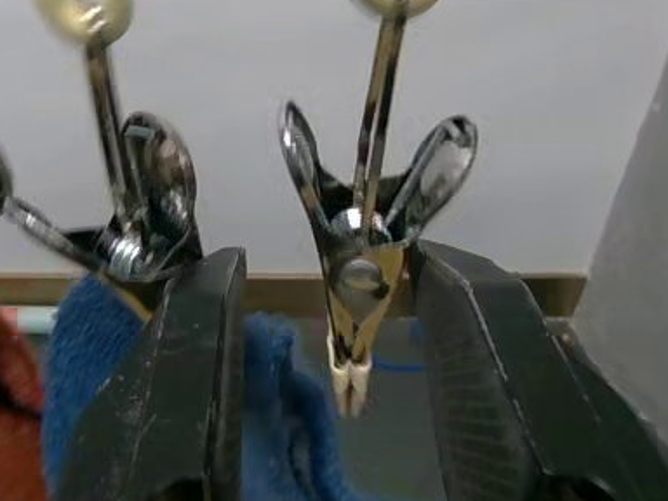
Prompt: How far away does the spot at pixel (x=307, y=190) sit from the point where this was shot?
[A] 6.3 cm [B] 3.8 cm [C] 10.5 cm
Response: C

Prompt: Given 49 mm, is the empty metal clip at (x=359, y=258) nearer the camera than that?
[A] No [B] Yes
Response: A

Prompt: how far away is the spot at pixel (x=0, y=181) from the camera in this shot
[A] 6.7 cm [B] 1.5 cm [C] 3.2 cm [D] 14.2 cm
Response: D

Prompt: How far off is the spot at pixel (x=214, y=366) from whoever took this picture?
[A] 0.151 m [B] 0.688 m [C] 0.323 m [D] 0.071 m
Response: D

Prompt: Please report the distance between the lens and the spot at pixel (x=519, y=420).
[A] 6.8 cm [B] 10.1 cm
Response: A

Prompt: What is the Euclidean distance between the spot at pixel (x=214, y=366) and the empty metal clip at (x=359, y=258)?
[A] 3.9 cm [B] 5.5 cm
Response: A

